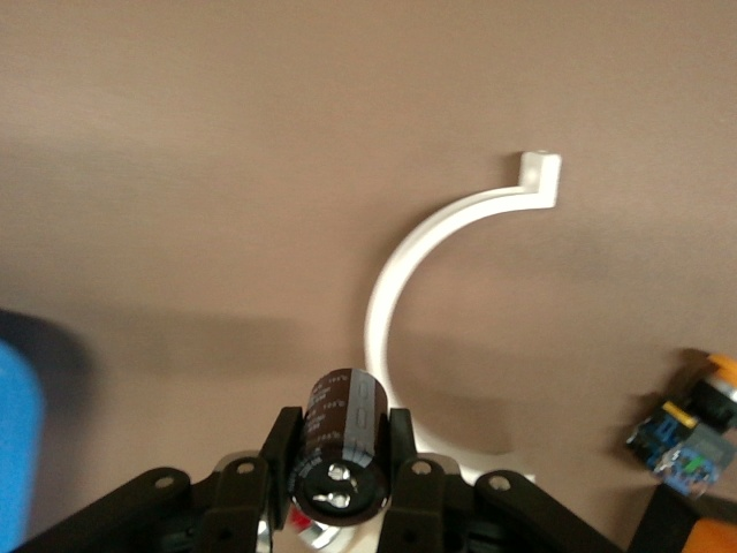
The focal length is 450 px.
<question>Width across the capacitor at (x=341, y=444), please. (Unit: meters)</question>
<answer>Looks like 0.026 m.</answer>
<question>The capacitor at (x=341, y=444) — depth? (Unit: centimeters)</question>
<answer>Its depth is about 12.5 cm.</answer>
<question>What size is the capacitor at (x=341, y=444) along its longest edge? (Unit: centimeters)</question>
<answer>It measures roughly 5.1 cm.</answer>
